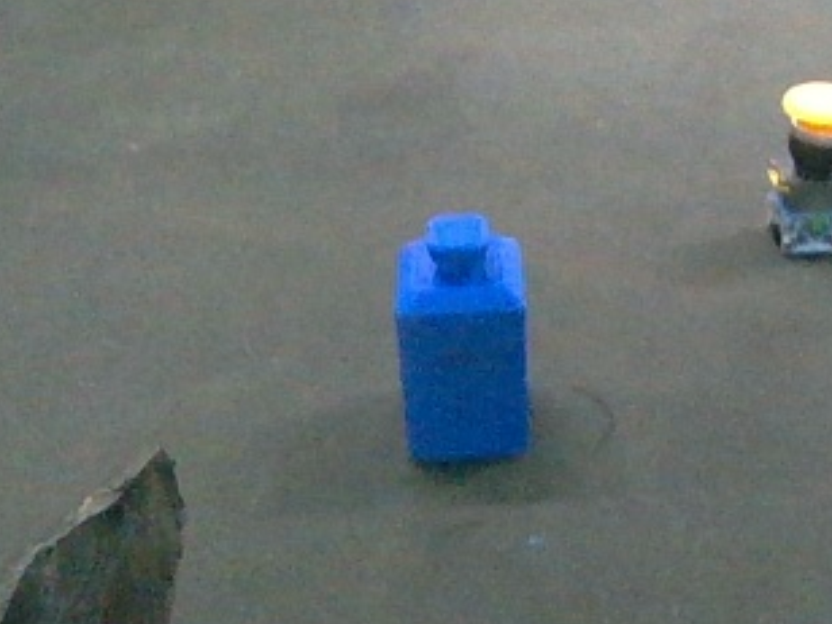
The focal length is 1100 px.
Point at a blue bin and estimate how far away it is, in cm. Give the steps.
Pixel: (460, 276)
Edges: (458, 214), (464, 460)
Size in pixels = sqrt((464 - 458)^2 + (460 - 214)^2) = 246 px
True size: about 9.4 cm
Distance from the camera = focal length * true size / size in pixels = 1100 * 9.4 / 246 = 42.0 cm
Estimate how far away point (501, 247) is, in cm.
41.0
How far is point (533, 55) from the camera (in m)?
0.788
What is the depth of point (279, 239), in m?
0.564
